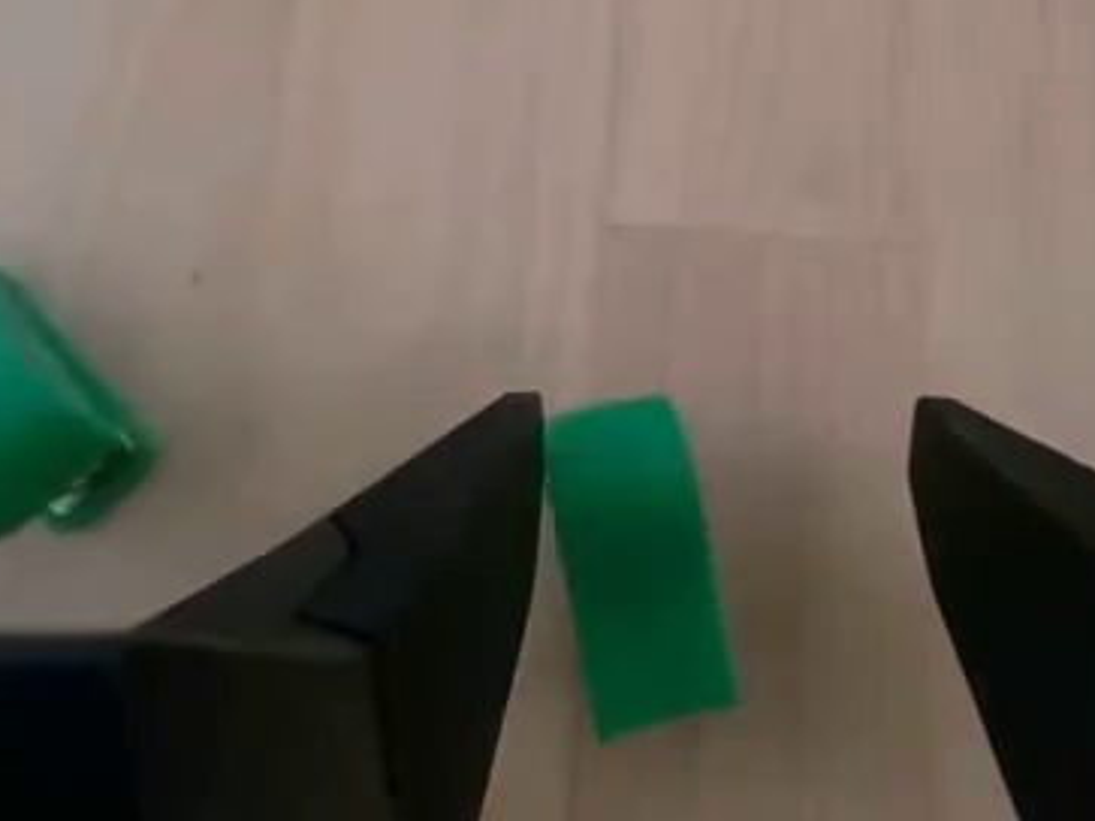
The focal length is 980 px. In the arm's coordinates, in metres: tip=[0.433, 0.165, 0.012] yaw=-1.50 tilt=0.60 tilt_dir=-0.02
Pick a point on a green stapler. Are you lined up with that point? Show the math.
Green stapler: at (637, 565)
Going straight down, the gripper lands at: (714, 456)
Offset right in the picture ~ -0.011 m
Offset up in the picture ~ -0.013 m
Picture right, in the arm's axes = (cos(yaw), sin(yaw)) = (cos(-1.50), sin(-1.50)) = (0.071, -0.997)
Picture up, in the arm's axes = (-sin(yaw), cos(yaw)) = (0.997, 0.071)
Move = offset right * picture right + offset up * picture up = -0.011 * (0.071, -0.997) + (-0.013) * (0.997, 0.071) = (-0.014, 0.010) m
New position = tip + move = (0.433, 0.165) + (-0.014, 0.010) = (0.419, 0.175) m
Distance to move = sqrt((-0.014)**2 + 0.010**2) = 0.017 m
Lined up (within 0.02 m)? 0.017 < 0.02, so yes
